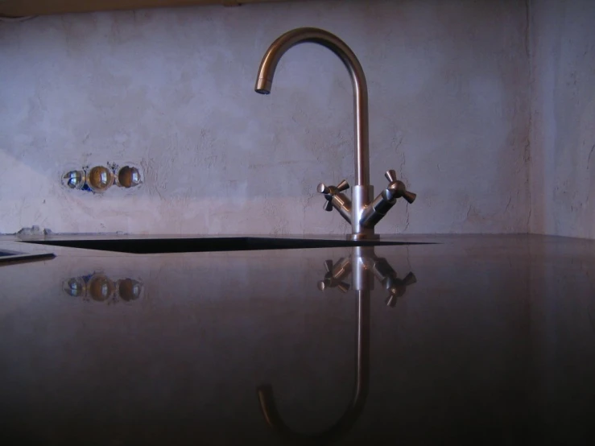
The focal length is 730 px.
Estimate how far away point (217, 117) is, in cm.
162.6
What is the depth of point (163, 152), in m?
1.656
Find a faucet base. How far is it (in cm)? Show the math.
Location: (357, 211)
Endpoints: (361, 185), (361, 239)
Apparent size = 239 − 185 = 54 px
True size ≈ 8.5 cm
Distance = focal length × true size ÷ apparent size = 730 × 8.5 ÷ 54 = 114.9 cm
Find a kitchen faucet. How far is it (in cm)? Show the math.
Location: (362, 187)
Endpoints: (298, 28), (377, 237)
Apparent size = √((377 − 298)² + (237 − 28)²) = 223 px
True size ≈ 35.3 cm
Distance = focal length × true size ÷ apparent size = 730 × 35.3 ÷ 223 = 115.6 cm
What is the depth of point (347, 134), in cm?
156.2
